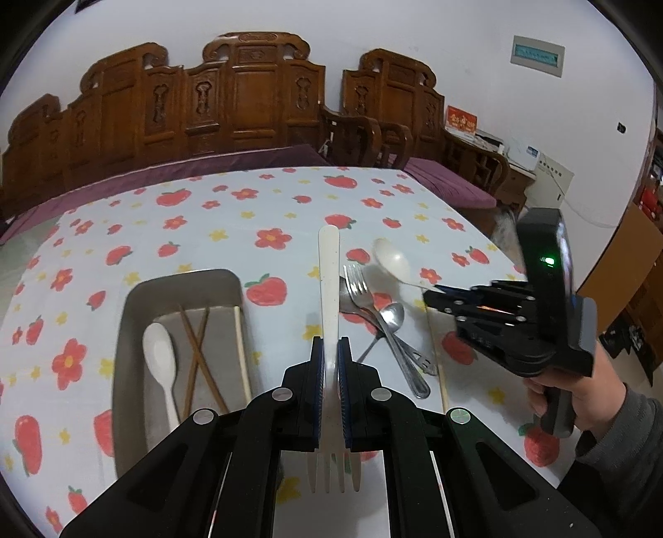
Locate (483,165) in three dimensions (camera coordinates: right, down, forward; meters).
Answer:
(0.828, -0.633, 1.102)

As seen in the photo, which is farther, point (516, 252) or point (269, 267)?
point (516, 252)

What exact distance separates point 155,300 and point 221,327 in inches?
3.11

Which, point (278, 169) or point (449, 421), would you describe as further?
point (278, 169)

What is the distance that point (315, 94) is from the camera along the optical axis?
101.9 cm

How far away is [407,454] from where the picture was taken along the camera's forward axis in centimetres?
5.1

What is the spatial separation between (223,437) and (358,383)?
5.0cm

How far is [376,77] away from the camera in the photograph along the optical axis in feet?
3.44

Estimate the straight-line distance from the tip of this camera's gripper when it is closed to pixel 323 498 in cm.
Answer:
13.5

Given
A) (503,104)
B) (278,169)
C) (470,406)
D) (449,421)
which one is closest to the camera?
(449,421)

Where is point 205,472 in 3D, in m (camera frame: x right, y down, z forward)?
(-0.032, 0.049, 0.045)

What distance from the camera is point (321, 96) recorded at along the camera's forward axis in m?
1.03

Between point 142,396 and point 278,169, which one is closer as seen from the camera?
point 142,396

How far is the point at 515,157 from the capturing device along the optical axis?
1.28 meters

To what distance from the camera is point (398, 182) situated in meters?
0.64

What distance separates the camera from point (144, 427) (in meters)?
0.15

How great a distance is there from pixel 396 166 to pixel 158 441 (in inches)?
37.07

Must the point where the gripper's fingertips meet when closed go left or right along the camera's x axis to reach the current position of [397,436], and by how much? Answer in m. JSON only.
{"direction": "right", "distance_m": 0.018}

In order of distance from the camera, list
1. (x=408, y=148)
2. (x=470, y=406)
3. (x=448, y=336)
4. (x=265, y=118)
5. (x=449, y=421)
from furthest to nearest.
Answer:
(x=265, y=118)
(x=408, y=148)
(x=448, y=336)
(x=470, y=406)
(x=449, y=421)

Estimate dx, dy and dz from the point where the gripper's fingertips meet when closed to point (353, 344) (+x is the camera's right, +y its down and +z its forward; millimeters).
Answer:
(23, 30, 128)

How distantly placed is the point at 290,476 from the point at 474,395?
201mm

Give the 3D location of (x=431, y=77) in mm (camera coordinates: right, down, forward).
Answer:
(620, -1254, 1098)

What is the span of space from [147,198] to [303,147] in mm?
879

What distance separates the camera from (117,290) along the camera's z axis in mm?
253

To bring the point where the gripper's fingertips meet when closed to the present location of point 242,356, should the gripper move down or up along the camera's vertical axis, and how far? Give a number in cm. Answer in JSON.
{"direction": "down", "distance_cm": 3.6}

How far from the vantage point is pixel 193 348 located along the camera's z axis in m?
0.22

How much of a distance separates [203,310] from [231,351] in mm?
62
